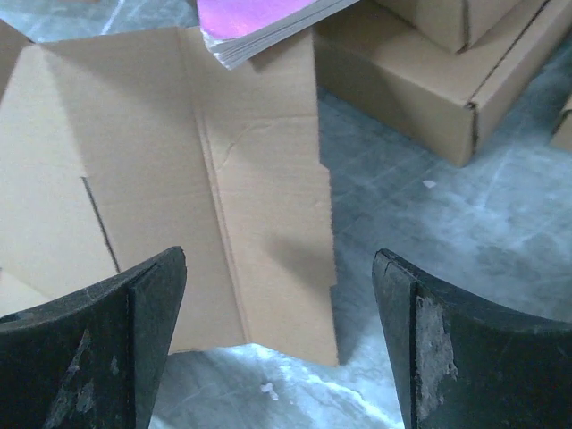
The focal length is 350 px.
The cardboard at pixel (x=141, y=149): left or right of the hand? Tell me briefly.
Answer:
Confirmed: left.
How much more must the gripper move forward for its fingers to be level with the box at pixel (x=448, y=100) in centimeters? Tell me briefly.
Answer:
3.4 cm ahead.
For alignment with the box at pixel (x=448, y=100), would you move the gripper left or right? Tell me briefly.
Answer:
Right, no doubt.
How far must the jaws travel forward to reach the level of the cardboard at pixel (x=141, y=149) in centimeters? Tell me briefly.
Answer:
Looks like 4.4 cm.
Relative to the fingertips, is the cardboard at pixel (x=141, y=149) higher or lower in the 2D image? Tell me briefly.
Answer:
In the 2D image, the cardboard at pixel (x=141, y=149) appears higher than the fingertips.
